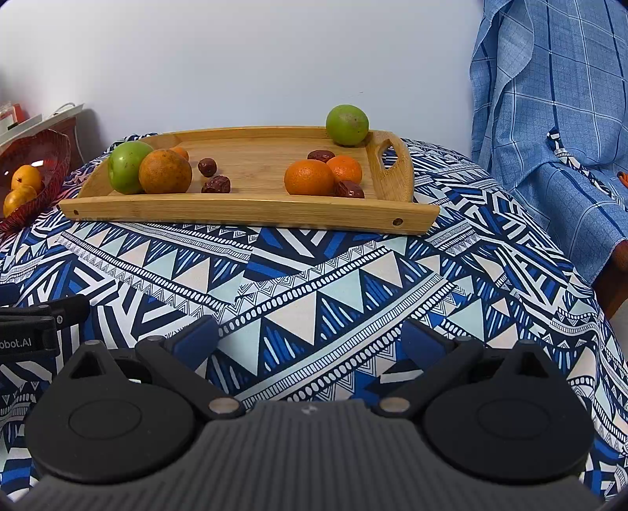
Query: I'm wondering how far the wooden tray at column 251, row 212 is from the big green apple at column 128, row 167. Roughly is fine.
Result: approx. 143 mm
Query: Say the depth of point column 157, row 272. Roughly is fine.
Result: approx. 188 mm
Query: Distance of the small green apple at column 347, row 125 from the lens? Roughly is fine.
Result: approx. 356 mm
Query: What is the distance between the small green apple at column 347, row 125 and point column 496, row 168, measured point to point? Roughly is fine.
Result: approx. 332 mm
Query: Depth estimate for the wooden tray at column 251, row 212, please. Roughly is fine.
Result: approx. 221 mm
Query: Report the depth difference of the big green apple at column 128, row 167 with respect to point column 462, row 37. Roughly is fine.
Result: approx. -188 mm
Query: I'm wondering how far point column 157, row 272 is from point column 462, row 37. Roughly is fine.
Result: approx. 665 mm
